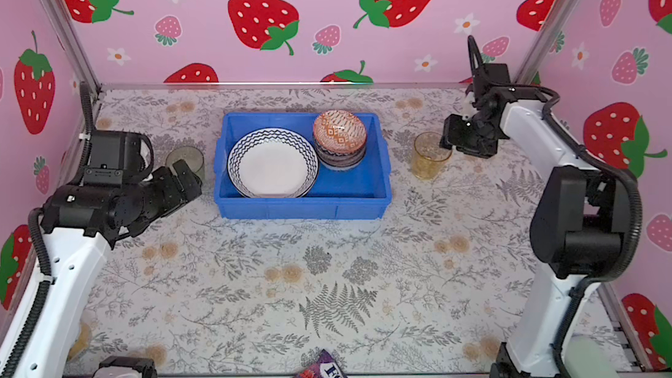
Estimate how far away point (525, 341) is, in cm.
64.1
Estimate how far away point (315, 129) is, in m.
0.99
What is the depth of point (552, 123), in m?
0.63
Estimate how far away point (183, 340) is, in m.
0.83
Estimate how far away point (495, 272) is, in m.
0.91
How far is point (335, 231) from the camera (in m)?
0.97
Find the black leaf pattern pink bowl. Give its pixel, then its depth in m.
(343, 166), 0.994 m
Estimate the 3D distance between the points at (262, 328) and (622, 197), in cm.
61.5
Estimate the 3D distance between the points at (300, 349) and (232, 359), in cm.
12.3
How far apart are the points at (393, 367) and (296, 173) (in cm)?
43.0
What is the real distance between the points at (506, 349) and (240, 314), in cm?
45.8
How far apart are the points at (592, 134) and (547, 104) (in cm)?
41.5
